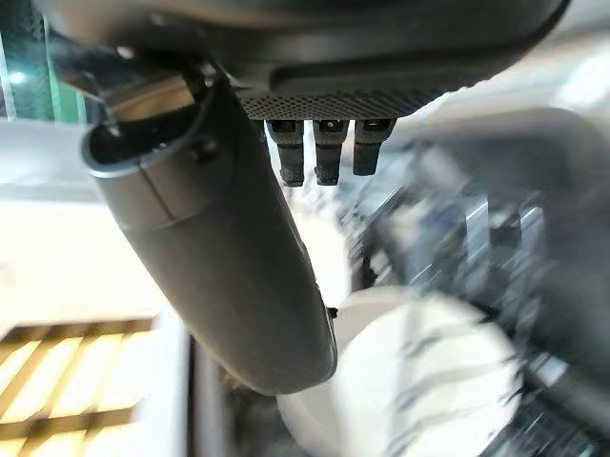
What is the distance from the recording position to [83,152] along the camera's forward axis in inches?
2.00

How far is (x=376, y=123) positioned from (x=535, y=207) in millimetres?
230

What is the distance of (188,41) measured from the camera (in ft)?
0.14

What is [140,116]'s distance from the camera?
47 mm

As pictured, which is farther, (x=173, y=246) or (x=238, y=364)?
(x=238, y=364)

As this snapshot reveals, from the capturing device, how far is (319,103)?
6.9cm

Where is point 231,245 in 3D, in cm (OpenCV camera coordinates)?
(-1.6, 0.1, 6.1)

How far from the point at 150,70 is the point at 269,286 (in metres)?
0.05

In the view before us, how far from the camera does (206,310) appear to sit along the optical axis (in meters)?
0.07

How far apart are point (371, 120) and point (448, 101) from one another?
0.705 ft

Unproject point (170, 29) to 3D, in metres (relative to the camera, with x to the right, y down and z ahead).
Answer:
(-0.020, -0.030, 0.042)

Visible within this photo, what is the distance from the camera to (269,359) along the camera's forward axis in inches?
3.50

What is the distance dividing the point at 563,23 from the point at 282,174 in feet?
0.76

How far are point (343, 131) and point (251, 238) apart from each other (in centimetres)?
9.2

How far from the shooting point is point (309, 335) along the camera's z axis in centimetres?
9.2

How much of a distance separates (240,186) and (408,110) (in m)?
0.05

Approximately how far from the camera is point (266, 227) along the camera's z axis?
66 millimetres

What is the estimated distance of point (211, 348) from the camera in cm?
8.5

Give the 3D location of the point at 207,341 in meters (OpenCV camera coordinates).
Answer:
(-0.027, 0.029, 0.081)

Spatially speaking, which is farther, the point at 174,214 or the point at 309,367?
the point at 309,367

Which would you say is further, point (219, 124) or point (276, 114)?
point (276, 114)
